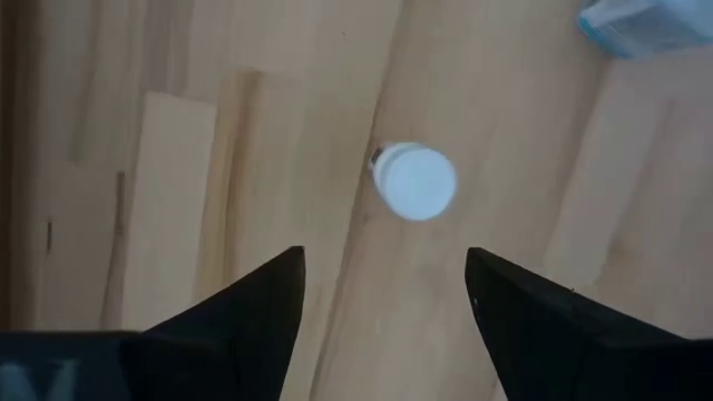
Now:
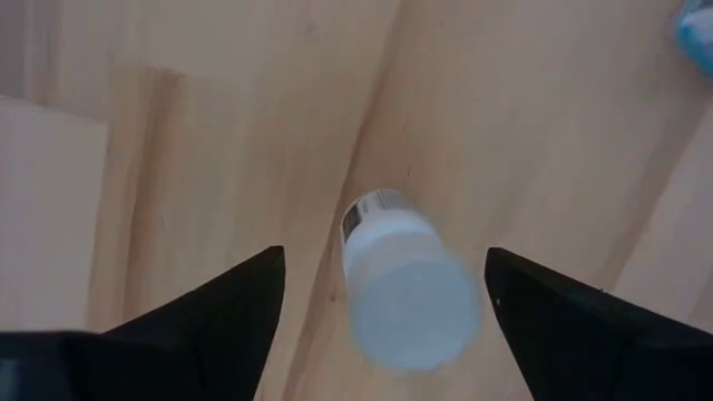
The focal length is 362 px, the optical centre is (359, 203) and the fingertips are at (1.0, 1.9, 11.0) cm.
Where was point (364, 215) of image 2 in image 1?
[385, 150]
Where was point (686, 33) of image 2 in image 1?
[585, 22]
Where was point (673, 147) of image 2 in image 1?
[588, 101]
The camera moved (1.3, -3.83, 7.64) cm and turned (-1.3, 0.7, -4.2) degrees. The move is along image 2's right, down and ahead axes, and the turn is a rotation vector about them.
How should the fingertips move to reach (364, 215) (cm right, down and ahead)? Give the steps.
Match in image 1: (385, 150)
Lens distortion: small
Corrected for the turn = (385, 150) rotated by (1.3, -0.7, 4.2) degrees = (385, 144)
Parallax in y = 144 - 215 = -71 px
Pixels from centre = 144 - 203 = -59 px
Depth = (focal length * move down - pixels from centre * move ahead) / parallax = (362 * (-3.83) - (-59) * 7.64) / (-71) = (-1386.46 - (-450.76)) / (-71) = -935.7 / (-71) = 13.2 cm
Right of the camera = (x - centre x) * depth / focal length = (364 - 359) * 13.2 / 362 = 0.2 cm
Down from the camera = (y - centre y) * depth / focal length = (215 - 203) * 13.2 / 362 = 0.4 cm
Offset = (right, down, depth) - fingertips = (0.2, 0.4, 13.2) - (1.0, 1.9, 11.0) = (-0.8, -1.5, 2.2) cm
Would the fingertips close on that exact spot? no
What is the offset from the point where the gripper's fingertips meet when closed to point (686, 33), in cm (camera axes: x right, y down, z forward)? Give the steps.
Match in image 1: (585, 22)
Lens distortion: small
Corrected for the turn = (585, 22) rotated by (1.3, -0.7, 4.2) degrees = (594, 30)
Parallax in x = 594 - 686 = -92 px
Pixels from centre = 594 - 359 = 235 px
Depth = (focal length * move right - pixels from centre * move ahead) / parallax = (362 * 1.3 - 235 * 7.64) / (-92) = (470.6 - 1795.4) / (-92) = -1324.8 / (-92) = 14.4 cm
Right of the camera ~ 13.2 cm
Down from the camera ~ -6.9 cm
Offset = (right, down, depth) - fingertips = (13.2, -6.9, 14.4) - (1.0, 1.9, 11.0) = (12.2, -8.8, 3.4) cm
Would the fingertips close on that exact spot? no
